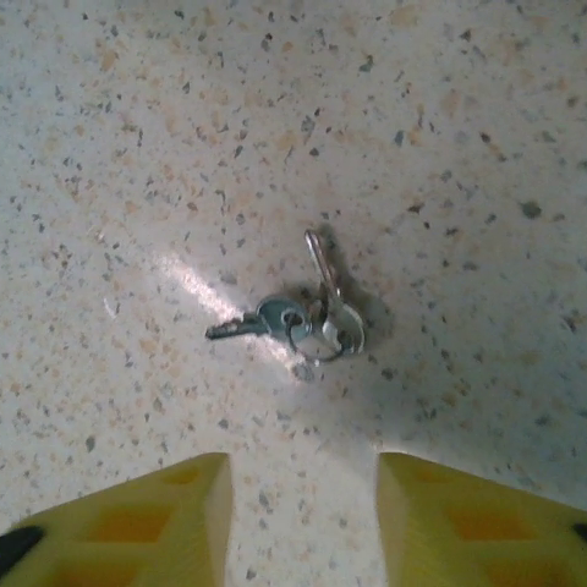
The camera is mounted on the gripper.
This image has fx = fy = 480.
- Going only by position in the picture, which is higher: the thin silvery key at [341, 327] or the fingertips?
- In the picture, the thin silvery key at [341, 327] appears higher than the fingertips.
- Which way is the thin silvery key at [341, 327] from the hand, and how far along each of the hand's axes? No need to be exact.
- Right: 1 centimetre, up: 2 centimetres, forward: 3 centimetres.
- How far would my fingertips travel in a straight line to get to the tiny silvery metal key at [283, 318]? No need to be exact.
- 4 centimetres.
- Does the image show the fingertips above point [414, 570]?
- Yes.
